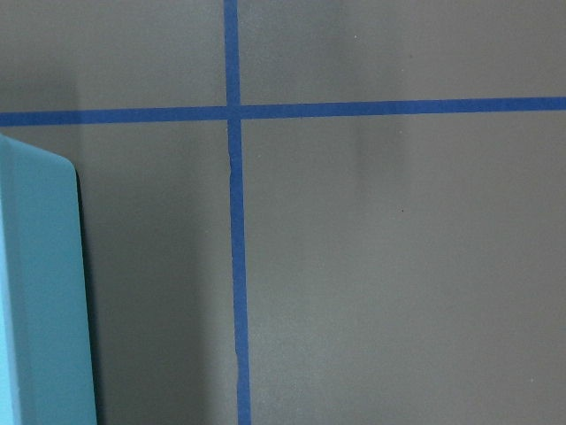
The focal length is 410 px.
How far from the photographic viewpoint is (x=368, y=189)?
12.36 inches

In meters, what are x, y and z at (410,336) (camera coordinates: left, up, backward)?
(-0.100, -0.099, -0.321)

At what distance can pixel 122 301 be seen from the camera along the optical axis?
1.021ft

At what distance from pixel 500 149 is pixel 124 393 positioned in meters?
0.347

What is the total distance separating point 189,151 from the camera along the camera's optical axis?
1.008 feet

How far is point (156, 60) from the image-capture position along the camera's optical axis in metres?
0.303

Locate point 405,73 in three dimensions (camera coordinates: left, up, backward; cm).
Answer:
(-9.3, 10.4, -31.0)

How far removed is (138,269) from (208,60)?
16.6 cm

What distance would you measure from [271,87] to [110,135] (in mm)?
125

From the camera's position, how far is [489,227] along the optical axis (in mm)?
319

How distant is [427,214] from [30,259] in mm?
270

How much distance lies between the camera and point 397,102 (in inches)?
12.24

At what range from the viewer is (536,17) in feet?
1.020

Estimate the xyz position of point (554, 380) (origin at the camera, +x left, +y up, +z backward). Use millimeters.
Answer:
(-219, -136, -327)

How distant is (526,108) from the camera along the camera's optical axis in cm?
31.4

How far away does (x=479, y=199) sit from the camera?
317mm

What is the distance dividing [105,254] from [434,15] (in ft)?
1.010

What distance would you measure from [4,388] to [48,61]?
22.4 centimetres
